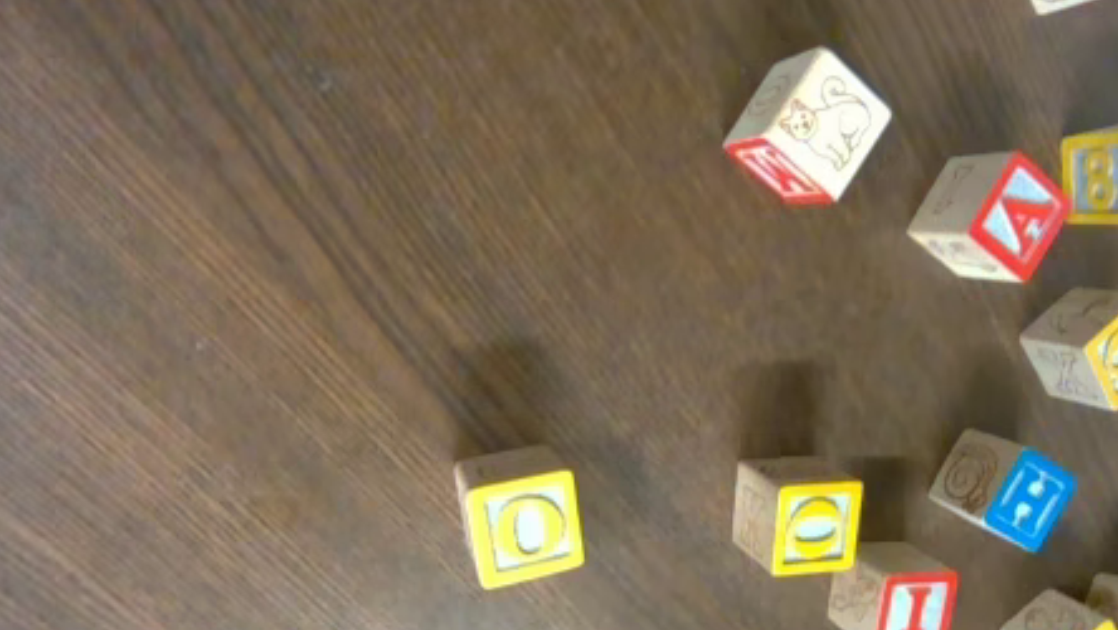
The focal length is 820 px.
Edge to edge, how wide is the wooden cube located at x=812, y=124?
Best guess: 3.7cm.

